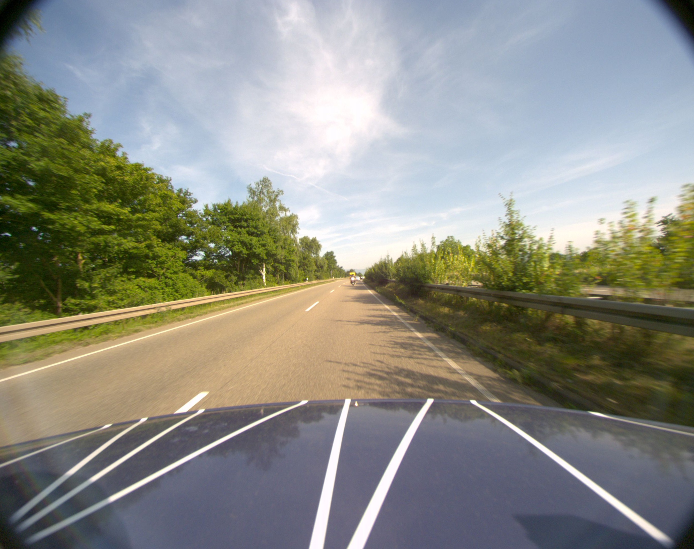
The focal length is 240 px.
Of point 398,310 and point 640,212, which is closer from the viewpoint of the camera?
point 640,212

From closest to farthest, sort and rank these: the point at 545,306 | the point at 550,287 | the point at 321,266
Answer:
the point at 545,306 → the point at 550,287 → the point at 321,266

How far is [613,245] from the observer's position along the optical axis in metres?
3.48

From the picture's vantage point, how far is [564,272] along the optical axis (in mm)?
4215

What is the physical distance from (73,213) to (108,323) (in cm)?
335

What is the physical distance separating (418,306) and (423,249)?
2.93 meters

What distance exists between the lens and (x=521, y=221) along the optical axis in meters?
5.79

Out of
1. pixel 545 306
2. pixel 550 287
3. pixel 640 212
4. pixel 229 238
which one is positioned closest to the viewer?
pixel 640 212

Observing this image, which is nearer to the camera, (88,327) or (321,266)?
(88,327)

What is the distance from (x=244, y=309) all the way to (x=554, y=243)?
1285cm

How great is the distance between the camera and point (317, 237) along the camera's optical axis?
62.5 meters

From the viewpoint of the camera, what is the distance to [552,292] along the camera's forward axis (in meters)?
4.56

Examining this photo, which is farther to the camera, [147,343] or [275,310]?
[275,310]

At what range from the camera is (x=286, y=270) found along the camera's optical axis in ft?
122

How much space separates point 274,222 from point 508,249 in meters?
22.3

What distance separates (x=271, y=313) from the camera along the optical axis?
11211 mm

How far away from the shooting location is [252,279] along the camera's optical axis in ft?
84.0

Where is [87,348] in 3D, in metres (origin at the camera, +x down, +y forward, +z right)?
(1.75, 6.04, -6.46)

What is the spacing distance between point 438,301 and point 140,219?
12824 mm

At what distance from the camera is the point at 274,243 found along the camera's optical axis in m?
24.9

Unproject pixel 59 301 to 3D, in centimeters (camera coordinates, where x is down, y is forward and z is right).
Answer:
(93, 938, -1114)

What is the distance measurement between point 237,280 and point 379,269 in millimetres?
14667

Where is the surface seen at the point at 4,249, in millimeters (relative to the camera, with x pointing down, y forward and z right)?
(-877, 7857, -11091)
